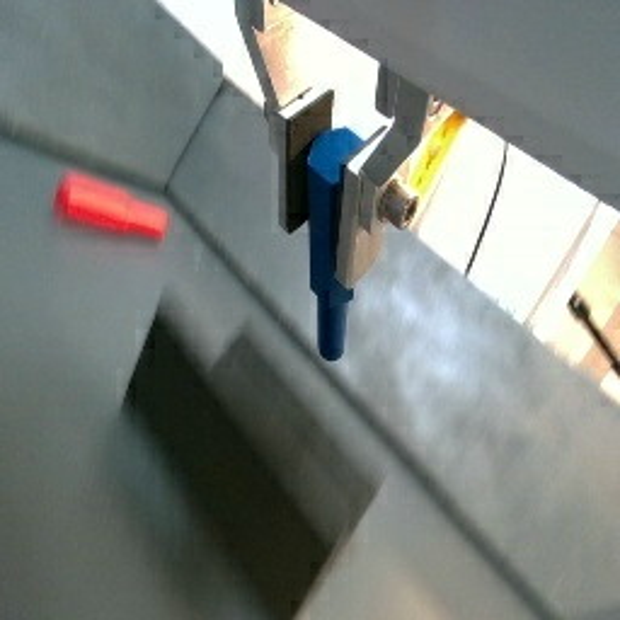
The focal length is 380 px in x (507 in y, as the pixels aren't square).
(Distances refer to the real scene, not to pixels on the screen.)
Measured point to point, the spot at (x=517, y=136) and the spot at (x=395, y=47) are 2.7 centimeters apart.
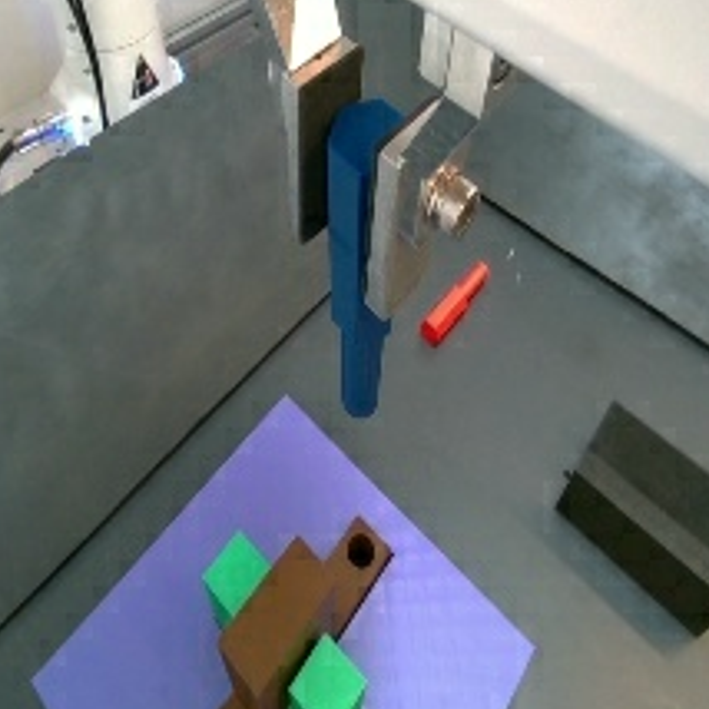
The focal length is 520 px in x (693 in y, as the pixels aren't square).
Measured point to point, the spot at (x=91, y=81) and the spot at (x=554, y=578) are 58.5 centimeters apart.
